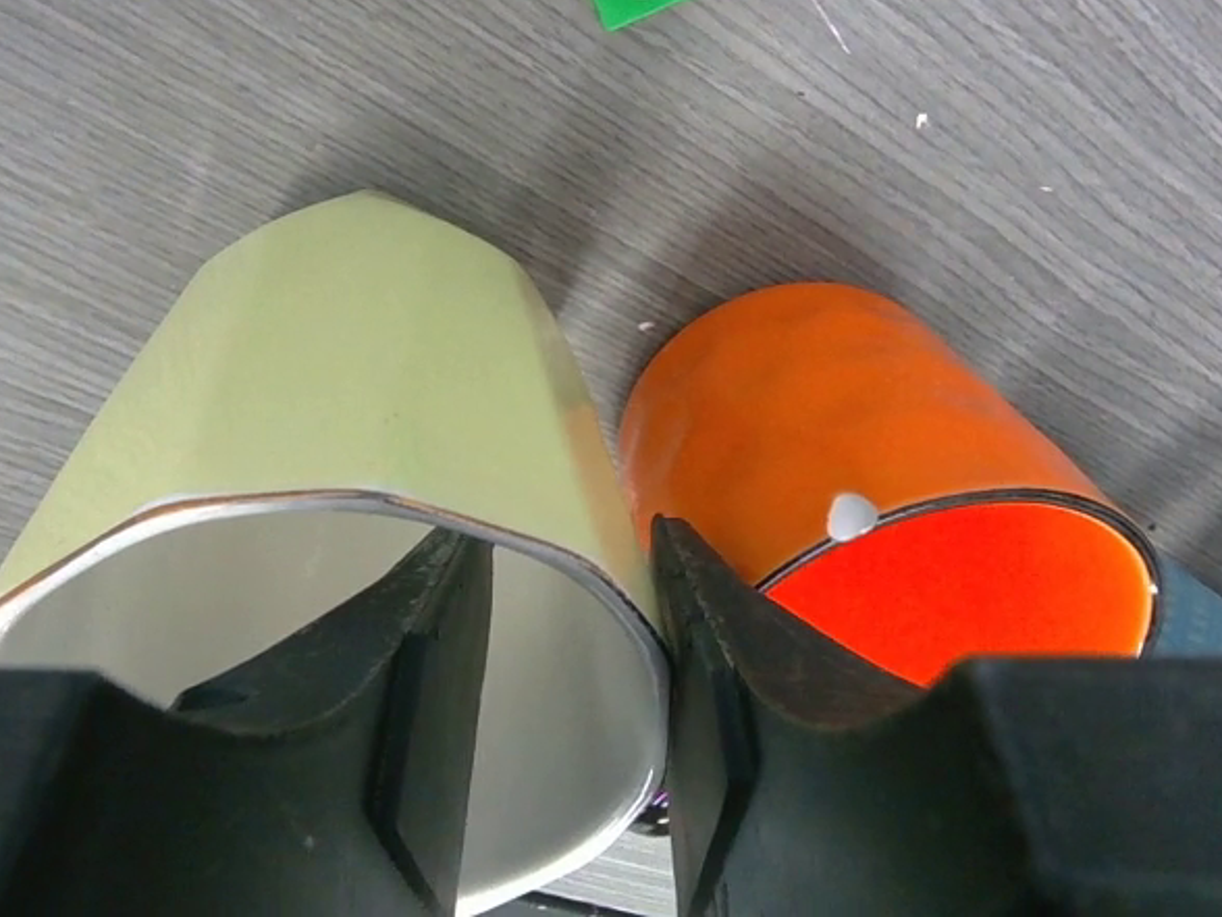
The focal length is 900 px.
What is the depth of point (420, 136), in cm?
17.8
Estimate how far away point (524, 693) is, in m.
0.145
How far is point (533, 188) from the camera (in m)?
0.186
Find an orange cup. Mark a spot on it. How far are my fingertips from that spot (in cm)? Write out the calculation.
Where the fingertips would meet: pixel (566, 531), depth ≈ 14.9 cm
Orange cup: pixel (811, 412), depth ≈ 15.8 cm
Forward = object depth - fingertip depth = 15.8 - 14.9 = 0.9 cm
Right of the fingertips ≈ 4.3 cm
Down from the fingertips ≈ -2.0 cm
Distance = √(forward² + right² + down²) = √(0.9² + 4.3² + (-2.0)²) = 4.8 cm
